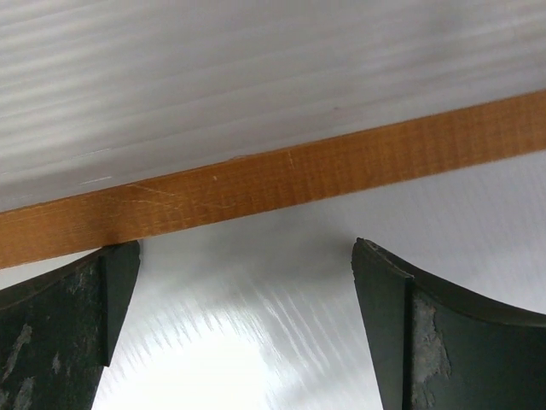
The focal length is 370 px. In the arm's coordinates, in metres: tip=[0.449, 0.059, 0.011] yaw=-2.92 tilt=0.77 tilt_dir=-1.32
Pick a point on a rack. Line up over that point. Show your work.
Rack: at (248, 192)
Spot straight below the gripper: (244, 249)
Error right in the image ≈ 0.002 m
Error up in the image ≈ 0.024 m
Image right, in the arm's axes = (cos(yaw), sin(yaw)) = (cos(-2.92), sin(-2.92)) = (-0.976, -0.220)
Image up, in the arm's axes = (-sin(yaw), cos(yaw)) = (0.220, -0.976)
Move = error right · image right + error up · image up = 0.002 · (-0.976, -0.220) + 0.024 · (0.220, -0.976) = (0.003, -0.024) m
Target = tip + move = (0.449, 0.059) + (0.003, -0.024) = (0.452, 0.035) m
Length of the move = √(0.003² + (-0.024)²) = 0.024 m
Already lined up (within 0.02 m)? 0.024 ≥ 0.02, so no
